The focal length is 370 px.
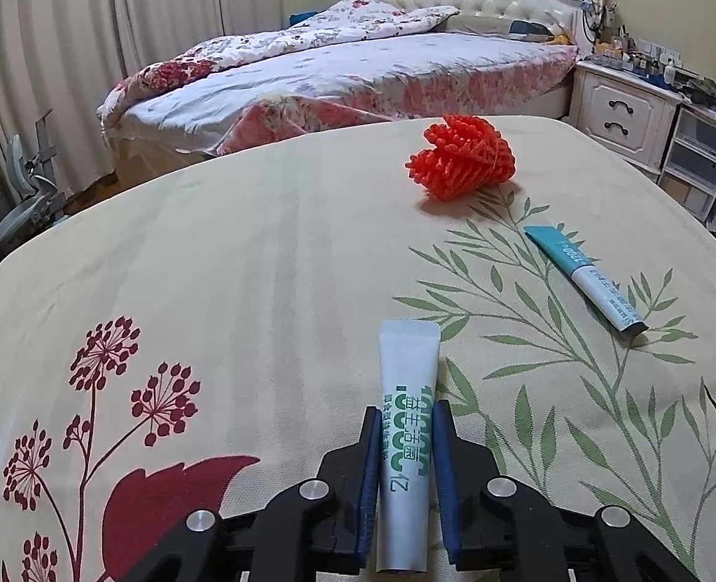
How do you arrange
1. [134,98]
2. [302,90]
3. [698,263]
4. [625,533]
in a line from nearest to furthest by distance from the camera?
1. [625,533]
2. [698,263]
3. [302,90]
4. [134,98]

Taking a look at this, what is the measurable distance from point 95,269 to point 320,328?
0.22m

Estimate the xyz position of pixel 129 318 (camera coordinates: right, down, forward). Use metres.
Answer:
(-0.143, 0.013, 0.200)

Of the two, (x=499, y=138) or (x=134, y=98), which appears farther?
(x=134, y=98)

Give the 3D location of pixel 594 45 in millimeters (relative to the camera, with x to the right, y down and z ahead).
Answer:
(1206, -1400, 1400)

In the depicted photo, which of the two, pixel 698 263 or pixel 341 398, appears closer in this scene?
pixel 341 398

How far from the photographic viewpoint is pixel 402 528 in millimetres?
87

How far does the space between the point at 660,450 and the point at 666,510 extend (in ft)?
0.09

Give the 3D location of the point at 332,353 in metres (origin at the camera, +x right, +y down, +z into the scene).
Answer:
(-0.012, 0.027, 0.163)

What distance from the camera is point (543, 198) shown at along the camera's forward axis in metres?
0.24

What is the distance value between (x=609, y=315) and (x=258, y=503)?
6.78 inches

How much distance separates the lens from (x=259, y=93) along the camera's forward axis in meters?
0.63

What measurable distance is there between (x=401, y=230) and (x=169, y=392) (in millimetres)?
158

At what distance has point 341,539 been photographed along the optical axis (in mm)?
61

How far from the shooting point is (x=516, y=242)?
0.672ft

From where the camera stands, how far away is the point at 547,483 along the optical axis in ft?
0.35

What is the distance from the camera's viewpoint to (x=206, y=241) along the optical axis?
245 mm

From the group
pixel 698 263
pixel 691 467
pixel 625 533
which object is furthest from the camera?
pixel 698 263

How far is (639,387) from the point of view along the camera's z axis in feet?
0.41

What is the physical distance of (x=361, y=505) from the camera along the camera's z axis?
0.07 m

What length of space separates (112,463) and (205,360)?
0.07m

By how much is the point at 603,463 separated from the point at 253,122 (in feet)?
1.82

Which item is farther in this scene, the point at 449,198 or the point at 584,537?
the point at 449,198
